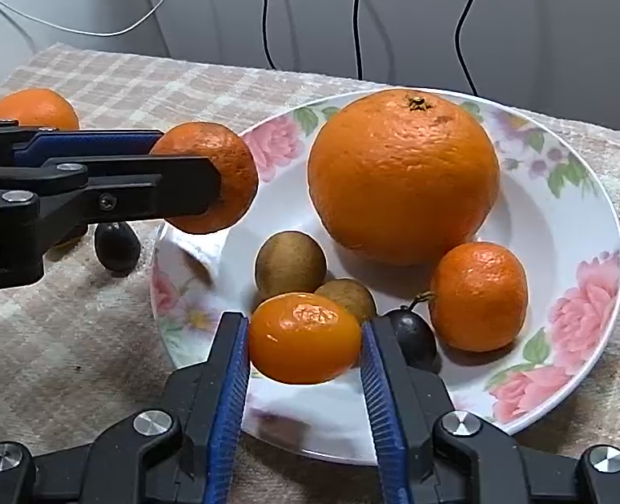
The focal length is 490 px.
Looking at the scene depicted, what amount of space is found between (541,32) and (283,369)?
1.338 feet

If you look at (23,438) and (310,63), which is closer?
(23,438)

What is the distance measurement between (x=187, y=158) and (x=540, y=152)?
14.9 cm

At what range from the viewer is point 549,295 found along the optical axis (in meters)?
0.16

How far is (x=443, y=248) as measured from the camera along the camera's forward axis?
0.17 m

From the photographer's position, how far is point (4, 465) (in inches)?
2.56

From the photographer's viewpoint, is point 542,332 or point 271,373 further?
point 542,332

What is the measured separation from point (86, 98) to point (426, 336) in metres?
0.34

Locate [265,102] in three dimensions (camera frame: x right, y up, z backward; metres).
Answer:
(-0.029, 0.098, -0.312)

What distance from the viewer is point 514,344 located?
0.511ft

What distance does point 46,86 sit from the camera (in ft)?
1.32

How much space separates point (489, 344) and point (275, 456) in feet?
0.27

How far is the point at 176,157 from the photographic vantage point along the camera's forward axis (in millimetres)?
143

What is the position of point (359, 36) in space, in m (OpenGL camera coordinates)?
(0.054, 0.229, -0.490)

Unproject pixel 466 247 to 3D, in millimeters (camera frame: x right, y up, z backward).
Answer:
(53, 1, -162)

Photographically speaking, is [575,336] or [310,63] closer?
[575,336]

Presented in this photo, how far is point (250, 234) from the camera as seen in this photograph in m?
0.21

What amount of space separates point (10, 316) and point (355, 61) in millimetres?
434

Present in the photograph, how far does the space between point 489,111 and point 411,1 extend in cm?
27.5

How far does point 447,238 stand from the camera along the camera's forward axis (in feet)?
0.56

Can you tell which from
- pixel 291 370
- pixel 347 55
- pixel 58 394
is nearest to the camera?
pixel 291 370

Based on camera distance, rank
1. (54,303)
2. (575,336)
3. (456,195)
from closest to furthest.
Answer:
1. (575,336)
2. (456,195)
3. (54,303)

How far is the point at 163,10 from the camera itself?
59.3 cm
